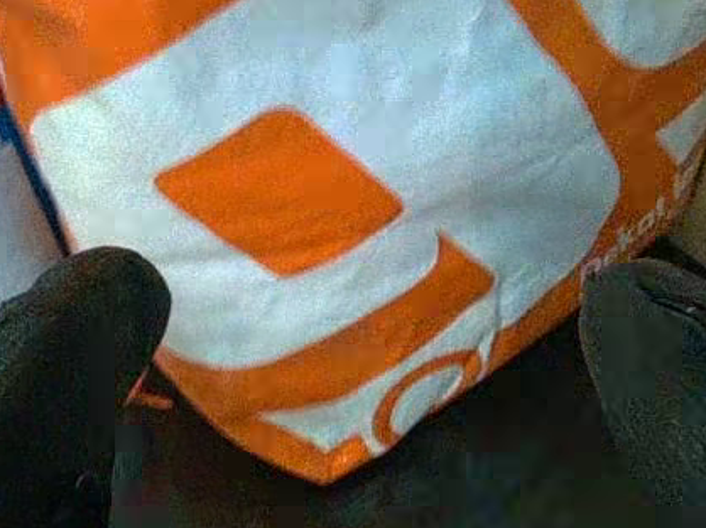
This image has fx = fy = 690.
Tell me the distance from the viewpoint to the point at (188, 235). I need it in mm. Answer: 207 mm
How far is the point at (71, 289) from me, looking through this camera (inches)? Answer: 3.1 in
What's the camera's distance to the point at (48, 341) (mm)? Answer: 70 mm
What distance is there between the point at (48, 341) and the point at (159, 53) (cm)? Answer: 11.7 cm
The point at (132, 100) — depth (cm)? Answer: 17.7 cm
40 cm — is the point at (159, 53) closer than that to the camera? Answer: yes
